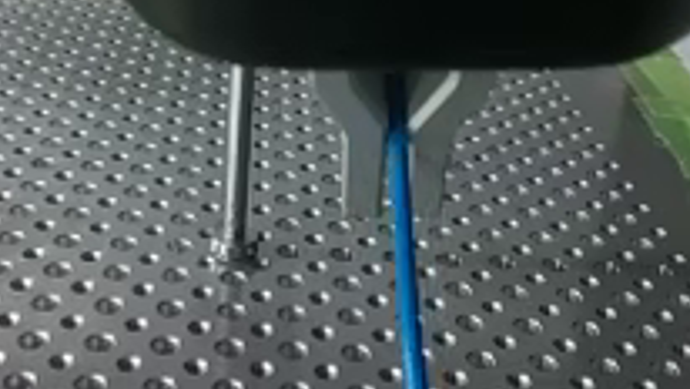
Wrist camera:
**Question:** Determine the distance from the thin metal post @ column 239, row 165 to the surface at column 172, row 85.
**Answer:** Around 6.4 inches.

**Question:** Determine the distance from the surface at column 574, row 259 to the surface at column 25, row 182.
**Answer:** Around 8.5 inches.

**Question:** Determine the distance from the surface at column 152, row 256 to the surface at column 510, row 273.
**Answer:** Around 5.1 inches.

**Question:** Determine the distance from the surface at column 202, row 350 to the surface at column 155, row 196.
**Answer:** Around 4.0 inches.

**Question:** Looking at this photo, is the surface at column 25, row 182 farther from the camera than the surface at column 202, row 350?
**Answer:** yep

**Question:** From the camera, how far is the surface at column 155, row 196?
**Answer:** About 15.7 inches from the camera.

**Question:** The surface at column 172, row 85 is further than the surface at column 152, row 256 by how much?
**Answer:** About 5.5 inches further away.

